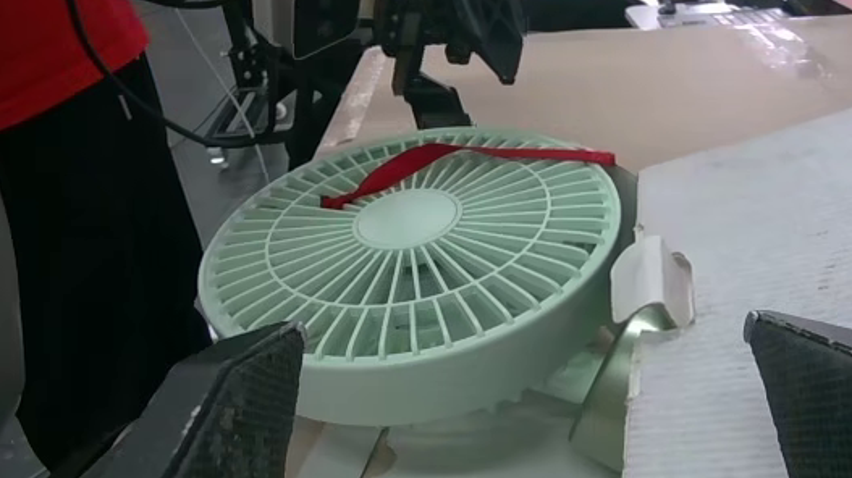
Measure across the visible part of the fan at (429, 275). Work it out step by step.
True size ≈ 12.8 cm
Opposite edges: (212, 325), (618, 232)
Size in the image = √((618 - 212)² + (325 - 232)²) = 417 px
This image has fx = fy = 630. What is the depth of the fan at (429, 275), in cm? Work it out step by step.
Distance = focal length · true size / size in the image = 630 · 12.8 / 417 = 19.3 cm
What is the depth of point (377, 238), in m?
0.22
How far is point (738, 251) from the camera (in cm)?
15.8
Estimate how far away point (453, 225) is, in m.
0.21
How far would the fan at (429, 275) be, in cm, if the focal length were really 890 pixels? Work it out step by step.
Distance = focal length · true size / size in the image = 890 · 12.8 / 417 = 27.3 cm
